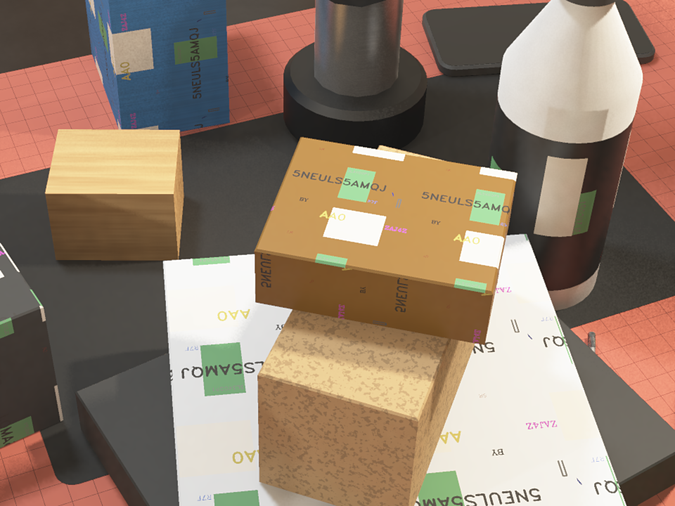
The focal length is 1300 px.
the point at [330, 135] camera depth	74.3cm.
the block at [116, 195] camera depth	65.8cm.
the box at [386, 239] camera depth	48.4cm.
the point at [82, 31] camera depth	206.1cm.
